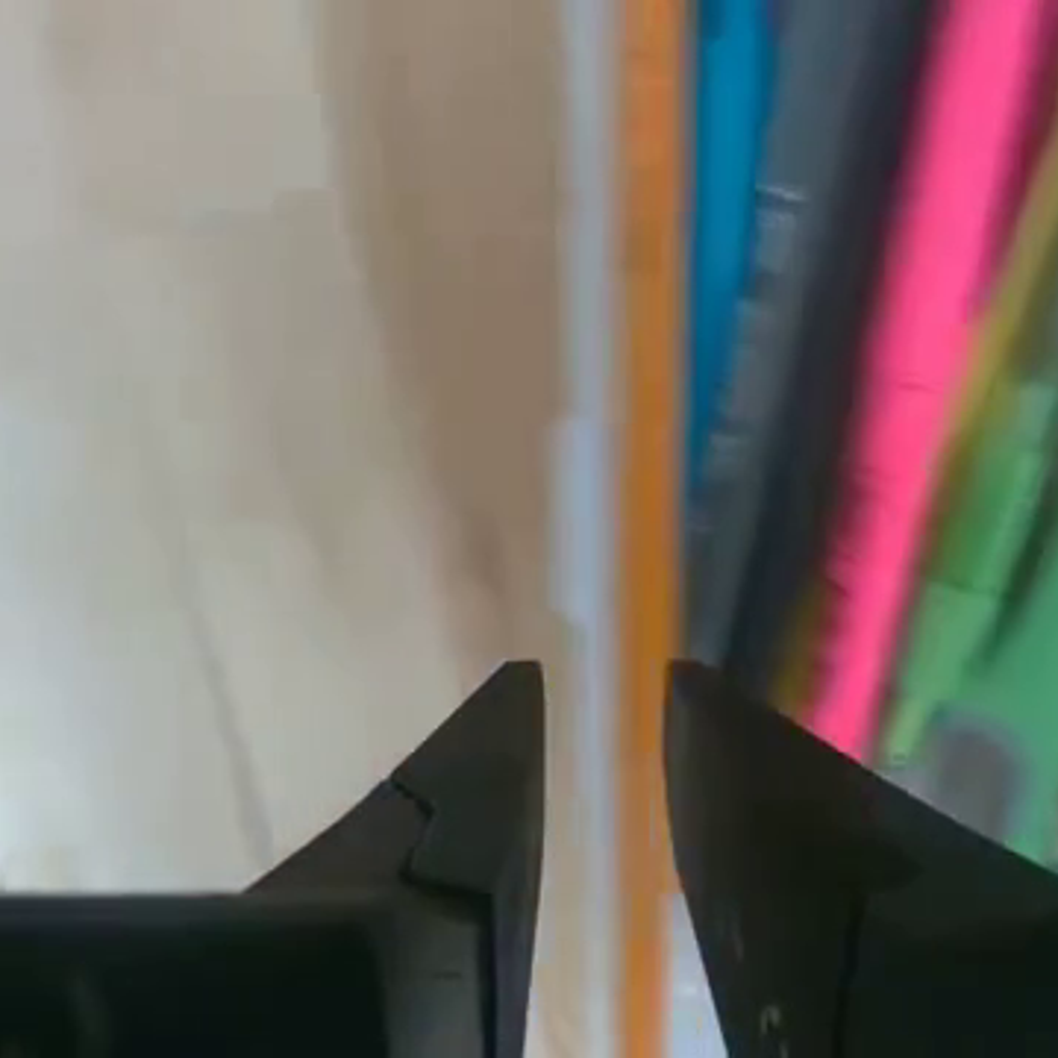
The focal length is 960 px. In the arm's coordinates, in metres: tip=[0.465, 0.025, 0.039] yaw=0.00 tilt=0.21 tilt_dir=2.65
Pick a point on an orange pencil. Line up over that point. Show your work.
Orange pencil: at (653, 351)
Spot straight below the gripper: (627, 577)
Gap right in the image ≈ 0.002 m
Gap up in the image ≈ 0.036 m
Image right, in the arm's axes = (cos(yaw), sin(yaw)) = (cos(0.00), sin(0.00)) = (1.000, 0.000)
Image up, in the arm's axes = (-sin(yaw), cos(yaw)) = (0.000, 1.000)
Move = gap right × image right + gap up × image up = 0.002 × (1.000, 0.000) + 0.036 × (0.000, 1.000) = (0.002, 0.036) m
Target = tip + move = (0.465, 0.025) + (0.002, 0.036) = (0.467, 0.061) m
Distance to move = √(0.002² + 0.036²) = 0.036 m
Already lined up (within 0.02 m)? 0.036 ≥ 0.02, so no
